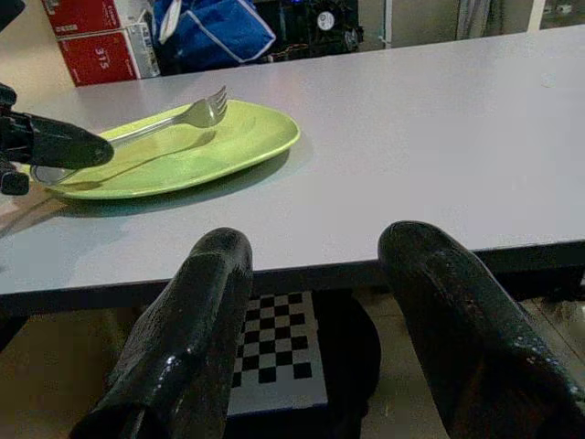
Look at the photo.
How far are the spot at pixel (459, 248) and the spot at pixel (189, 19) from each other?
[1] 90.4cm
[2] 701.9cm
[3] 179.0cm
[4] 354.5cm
1
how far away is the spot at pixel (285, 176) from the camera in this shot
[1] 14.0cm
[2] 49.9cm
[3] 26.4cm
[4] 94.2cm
3
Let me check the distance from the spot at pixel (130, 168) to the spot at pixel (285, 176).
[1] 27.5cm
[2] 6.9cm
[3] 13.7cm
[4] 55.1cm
3
